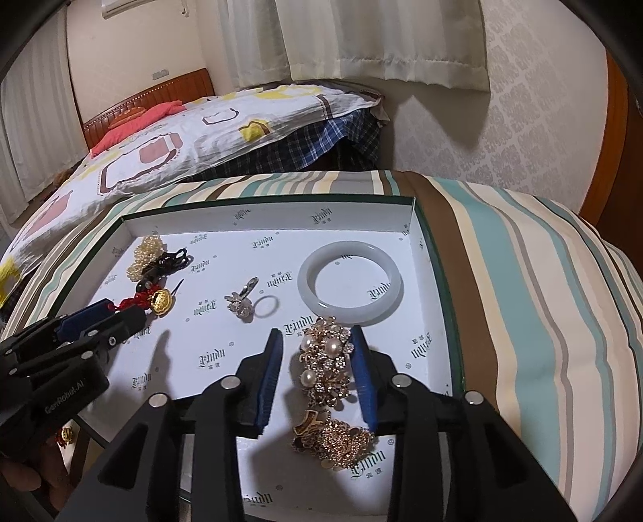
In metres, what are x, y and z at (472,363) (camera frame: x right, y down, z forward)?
(0.091, 0.051, 0.114)

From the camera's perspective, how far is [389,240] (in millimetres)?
193

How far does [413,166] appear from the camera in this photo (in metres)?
0.76

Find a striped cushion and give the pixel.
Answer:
[542,321]

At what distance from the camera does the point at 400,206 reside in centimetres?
18.2

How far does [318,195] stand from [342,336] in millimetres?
116

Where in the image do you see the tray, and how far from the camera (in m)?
(454,353), 0.097 m

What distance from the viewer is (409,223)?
0.625 feet

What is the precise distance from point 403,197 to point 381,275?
6.6 centimetres

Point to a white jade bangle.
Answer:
[349,276]

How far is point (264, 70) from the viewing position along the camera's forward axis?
85.8 cm

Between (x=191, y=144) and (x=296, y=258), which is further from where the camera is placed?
(x=191, y=144)

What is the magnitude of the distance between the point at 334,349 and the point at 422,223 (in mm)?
108

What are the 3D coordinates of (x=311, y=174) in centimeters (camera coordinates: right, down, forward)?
(-0.3, -14.2, 32.9)

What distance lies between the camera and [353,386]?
0.392 feet

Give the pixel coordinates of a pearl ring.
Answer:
[245, 307]

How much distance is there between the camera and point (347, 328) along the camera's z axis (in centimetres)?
14.4

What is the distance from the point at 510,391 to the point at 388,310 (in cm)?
9.6

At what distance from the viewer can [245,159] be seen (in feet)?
1.93

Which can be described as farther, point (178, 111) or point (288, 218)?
point (178, 111)

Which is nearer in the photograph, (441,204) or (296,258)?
(296,258)
